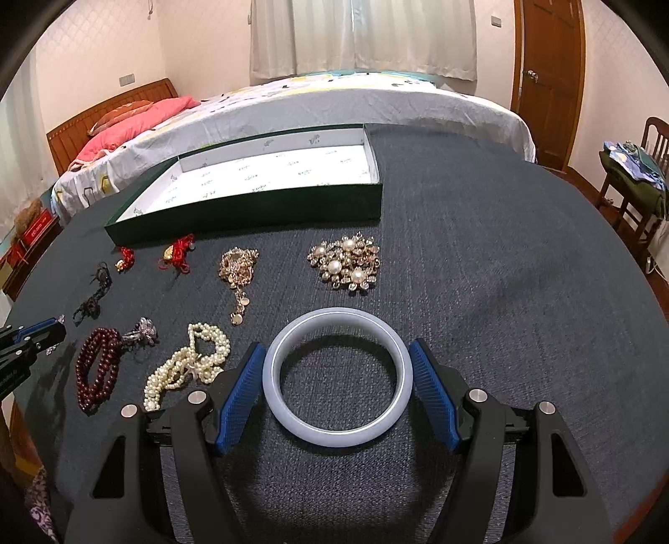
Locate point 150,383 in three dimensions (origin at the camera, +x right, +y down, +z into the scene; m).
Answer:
(-0.113, 0.062, 0.115)

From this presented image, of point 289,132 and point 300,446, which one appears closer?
point 300,446

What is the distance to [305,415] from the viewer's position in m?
0.11

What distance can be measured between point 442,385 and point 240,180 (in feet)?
1.05

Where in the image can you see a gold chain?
(238,268)

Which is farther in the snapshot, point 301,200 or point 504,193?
point 504,193

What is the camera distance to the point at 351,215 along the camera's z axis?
216mm

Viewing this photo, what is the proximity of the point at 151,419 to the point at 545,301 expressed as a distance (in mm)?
233

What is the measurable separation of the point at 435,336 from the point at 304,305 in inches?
3.21

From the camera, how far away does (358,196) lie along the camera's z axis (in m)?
0.20

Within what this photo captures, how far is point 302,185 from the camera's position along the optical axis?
26.9 cm

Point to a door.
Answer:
(548, 75)

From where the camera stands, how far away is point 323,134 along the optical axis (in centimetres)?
34.0

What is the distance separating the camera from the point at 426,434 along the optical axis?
0.10m

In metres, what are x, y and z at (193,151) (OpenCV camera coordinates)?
(-0.248, -0.222, 0.350)

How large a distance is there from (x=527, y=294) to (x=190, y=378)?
0.23 m

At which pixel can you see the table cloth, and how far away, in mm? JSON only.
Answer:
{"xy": [502, 272], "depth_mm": 163}

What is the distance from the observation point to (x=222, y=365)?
0.13m

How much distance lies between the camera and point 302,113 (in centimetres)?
49.3

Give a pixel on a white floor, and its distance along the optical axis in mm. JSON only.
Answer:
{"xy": [258, 174], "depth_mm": 304}

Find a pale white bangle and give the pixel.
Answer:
[338, 379]
